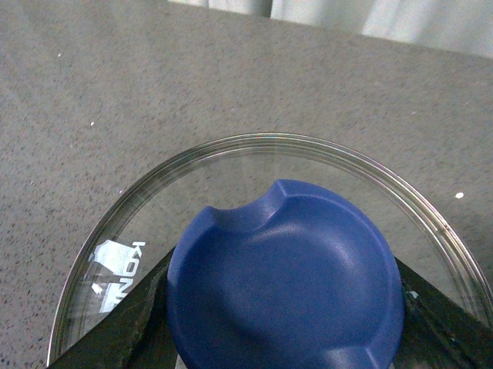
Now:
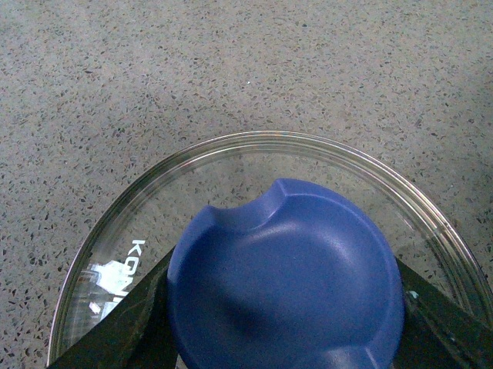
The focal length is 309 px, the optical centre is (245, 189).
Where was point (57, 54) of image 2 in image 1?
hidden
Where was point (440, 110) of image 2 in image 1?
hidden
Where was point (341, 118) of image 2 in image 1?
hidden
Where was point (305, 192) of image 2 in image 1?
moved
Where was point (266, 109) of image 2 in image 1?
hidden
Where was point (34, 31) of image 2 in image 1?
[155, 152]
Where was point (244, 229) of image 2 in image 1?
moved
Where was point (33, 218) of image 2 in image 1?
hidden
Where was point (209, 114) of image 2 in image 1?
hidden
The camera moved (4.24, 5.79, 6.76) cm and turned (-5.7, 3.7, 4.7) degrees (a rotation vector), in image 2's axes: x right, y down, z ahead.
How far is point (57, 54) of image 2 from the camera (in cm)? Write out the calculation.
Match in image 1: hidden, so can't triangulate
Depth by eye ≈ 20.7 cm
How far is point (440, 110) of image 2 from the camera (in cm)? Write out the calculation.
Match in image 1: hidden, so can't triangulate
Depth by eye ≈ 17.7 cm
